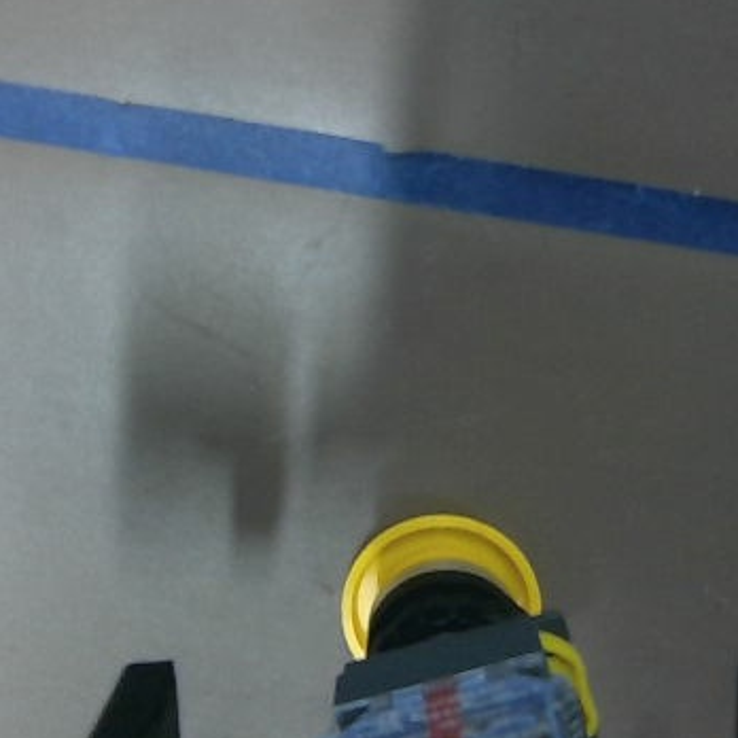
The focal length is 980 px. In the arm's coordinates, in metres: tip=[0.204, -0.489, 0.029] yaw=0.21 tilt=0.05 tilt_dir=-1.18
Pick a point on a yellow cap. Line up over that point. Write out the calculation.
Yellow cap: at (414, 548)
Spot straight below the gripper: (451, 683)
Offset right in the picture ≈ -0.005 m
Offset up in the picture ≈ 0.010 m
Picture right, in the arm's axes = (cos(yaw), sin(yaw)) = (cos(0.21), sin(0.21)) = (0.978, 0.208)
Picture up, in the arm's axes = (-sin(yaw), cos(yaw)) = (-0.208, 0.978)
Move = offset right · picture right + offset up · picture up = -0.005 · (0.978, 0.208) + 0.010 · (-0.208, 0.978) = (-0.007, 0.009) m
Target = tip + move = (0.204, -0.489) + (-0.007, 0.009) = (0.197, -0.480) m
Distance to move = √((-0.007)² + 0.009²) = 0.011 m
Lined up before the move (within 0.02 m)? 0.011 < 0.02, so yes
